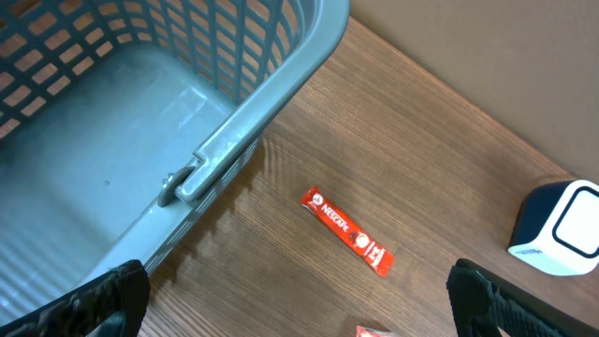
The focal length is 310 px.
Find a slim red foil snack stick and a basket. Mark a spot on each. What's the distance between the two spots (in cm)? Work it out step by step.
Slim red foil snack stick: at (377, 256), depth ≈ 41.7 cm
Basket: at (148, 83), depth ≈ 40.4 cm
Difference across the image ≈ 38.9 cm
Depth difference = 41.7 − 40.4 = 1.3 cm
Total distance = √(difference across the image² + depth difference²) = √(38.9² + 1.3²) = 38.9 cm
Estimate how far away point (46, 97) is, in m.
0.357
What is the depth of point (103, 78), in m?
0.393
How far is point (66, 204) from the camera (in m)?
0.355
